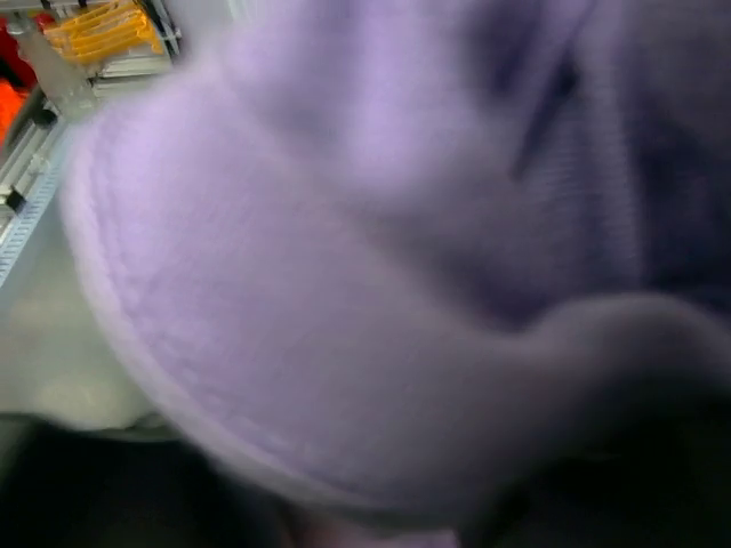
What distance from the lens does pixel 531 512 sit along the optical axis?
0.08 m

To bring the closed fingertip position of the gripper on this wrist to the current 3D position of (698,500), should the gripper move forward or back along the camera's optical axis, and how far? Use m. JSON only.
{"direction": "back", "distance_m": 0.105}

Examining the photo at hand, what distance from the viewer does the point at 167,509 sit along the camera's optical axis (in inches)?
2.76

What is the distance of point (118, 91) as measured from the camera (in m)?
0.86

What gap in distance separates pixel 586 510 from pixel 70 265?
2.380 feet

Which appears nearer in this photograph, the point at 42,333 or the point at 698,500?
the point at 698,500

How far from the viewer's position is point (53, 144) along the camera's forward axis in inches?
30.84

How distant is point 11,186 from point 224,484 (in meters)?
0.82

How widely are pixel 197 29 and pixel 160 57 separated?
243 mm

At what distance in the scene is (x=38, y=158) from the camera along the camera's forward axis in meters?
0.76

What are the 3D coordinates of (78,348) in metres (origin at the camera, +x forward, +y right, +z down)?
(0.549, -0.362, 0.087)

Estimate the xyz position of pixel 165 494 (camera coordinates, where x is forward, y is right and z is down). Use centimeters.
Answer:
(6.9, -3.2, 3.4)

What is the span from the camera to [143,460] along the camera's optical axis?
0.06m

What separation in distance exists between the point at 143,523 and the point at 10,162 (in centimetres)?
94.4

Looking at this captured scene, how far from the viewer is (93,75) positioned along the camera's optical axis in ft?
2.96

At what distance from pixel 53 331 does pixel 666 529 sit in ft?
2.23

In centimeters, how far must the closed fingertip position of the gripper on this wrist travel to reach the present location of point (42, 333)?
59.0

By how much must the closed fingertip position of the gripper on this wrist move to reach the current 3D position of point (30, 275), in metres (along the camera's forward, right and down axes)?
(0.470, -0.474, -0.024)

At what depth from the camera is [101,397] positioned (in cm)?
51.1

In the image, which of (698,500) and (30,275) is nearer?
(698,500)

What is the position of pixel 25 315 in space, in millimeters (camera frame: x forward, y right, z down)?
(582, -454, 48)

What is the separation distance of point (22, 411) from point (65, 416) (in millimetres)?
54

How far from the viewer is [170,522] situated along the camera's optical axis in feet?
0.24
